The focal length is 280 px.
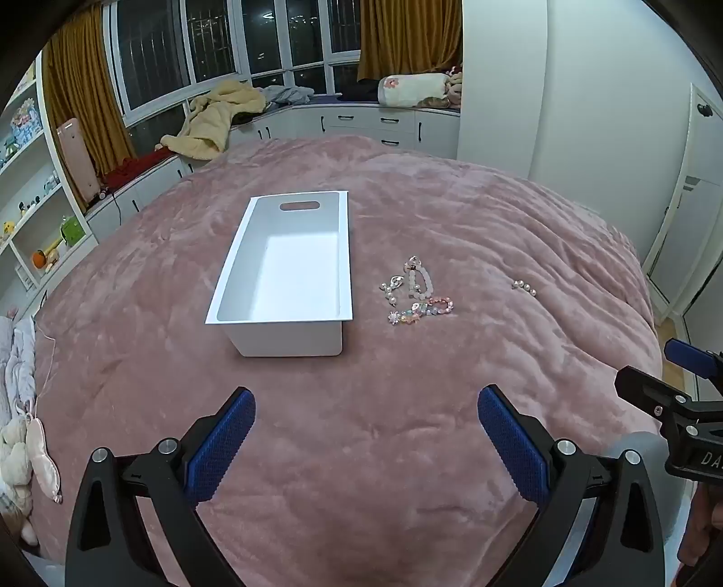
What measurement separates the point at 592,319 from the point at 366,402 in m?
0.411

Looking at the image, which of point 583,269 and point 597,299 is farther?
point 583,269

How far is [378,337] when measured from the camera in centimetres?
40.3

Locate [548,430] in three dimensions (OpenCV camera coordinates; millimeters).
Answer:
(236, 152, 273)

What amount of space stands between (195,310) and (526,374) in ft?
1.796

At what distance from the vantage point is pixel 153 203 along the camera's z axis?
33.23 inches

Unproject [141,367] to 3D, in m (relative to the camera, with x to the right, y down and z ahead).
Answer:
(-0.387, 0.096, 0.358)

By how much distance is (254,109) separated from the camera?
153.1cm

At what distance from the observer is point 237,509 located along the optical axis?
25.0 cm

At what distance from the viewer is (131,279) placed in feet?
1.579

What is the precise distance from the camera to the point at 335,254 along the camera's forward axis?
1.703 ft

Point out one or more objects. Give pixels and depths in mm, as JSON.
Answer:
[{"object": "open white rectangular plastic bin", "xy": [289, 267], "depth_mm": 500}]

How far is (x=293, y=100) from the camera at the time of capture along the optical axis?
5.642ft

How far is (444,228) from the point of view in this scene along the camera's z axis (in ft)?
1.825

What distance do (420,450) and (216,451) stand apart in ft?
0.902

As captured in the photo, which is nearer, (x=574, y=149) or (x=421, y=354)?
(x=421, y=354)

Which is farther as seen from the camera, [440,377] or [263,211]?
[263,211]

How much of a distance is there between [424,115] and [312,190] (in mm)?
1263
